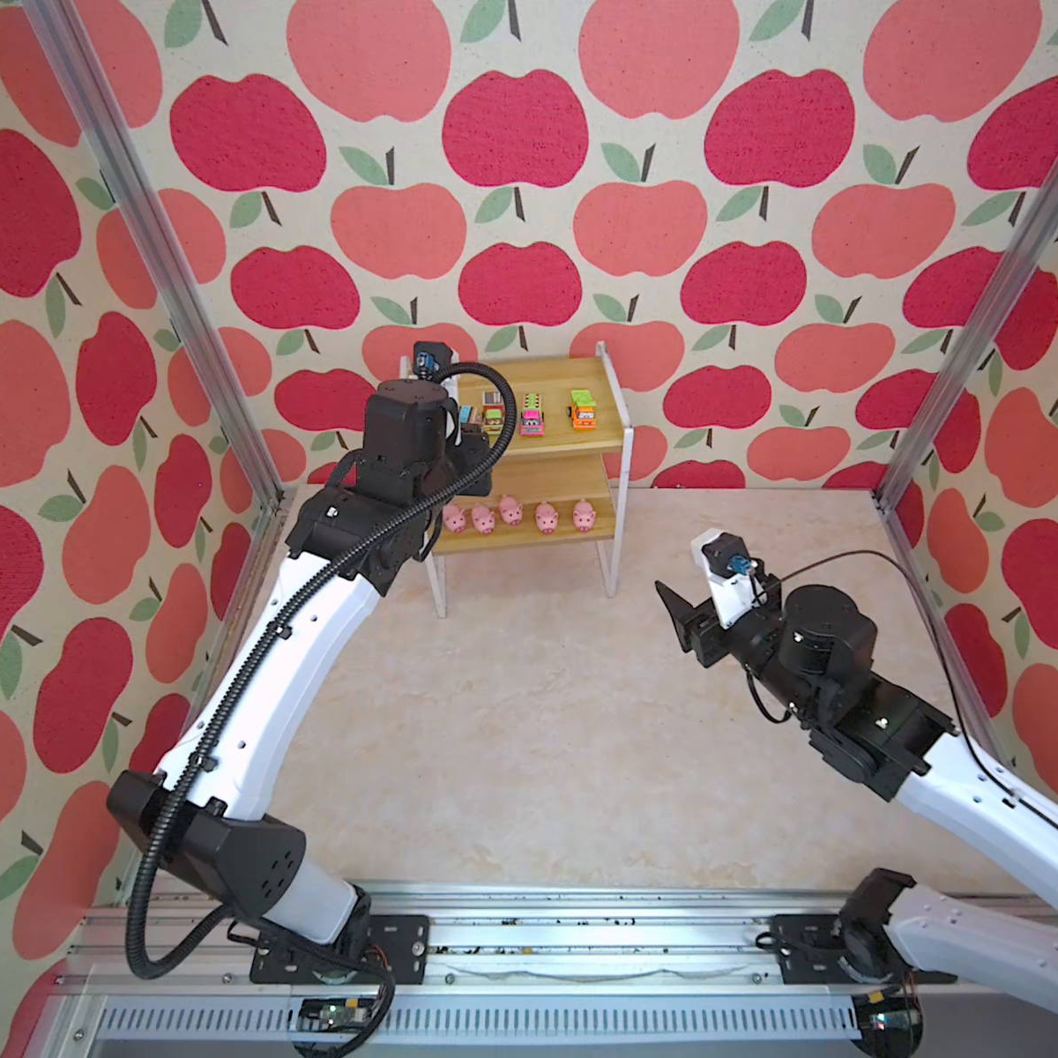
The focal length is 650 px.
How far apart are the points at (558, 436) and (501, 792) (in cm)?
48.5
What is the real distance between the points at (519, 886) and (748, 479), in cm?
84.3
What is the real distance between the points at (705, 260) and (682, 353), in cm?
15.0
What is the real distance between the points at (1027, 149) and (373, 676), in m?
1.137
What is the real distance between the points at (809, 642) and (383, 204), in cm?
78.8
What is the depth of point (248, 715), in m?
0.430
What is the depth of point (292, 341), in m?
1.035
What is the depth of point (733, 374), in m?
1.087
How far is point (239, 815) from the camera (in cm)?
41.7
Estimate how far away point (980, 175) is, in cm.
84.5
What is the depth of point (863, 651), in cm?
51.2
